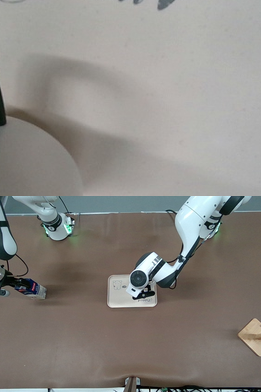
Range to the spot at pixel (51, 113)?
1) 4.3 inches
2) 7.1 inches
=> 2)
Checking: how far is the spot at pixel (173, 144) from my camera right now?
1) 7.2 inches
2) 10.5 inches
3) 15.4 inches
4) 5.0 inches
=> 1)
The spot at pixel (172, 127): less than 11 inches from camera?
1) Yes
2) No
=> 1)
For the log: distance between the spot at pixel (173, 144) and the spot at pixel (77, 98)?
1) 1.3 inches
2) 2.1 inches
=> 2)
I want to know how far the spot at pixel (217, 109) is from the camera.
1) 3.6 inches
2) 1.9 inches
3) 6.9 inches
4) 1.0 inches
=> 3)
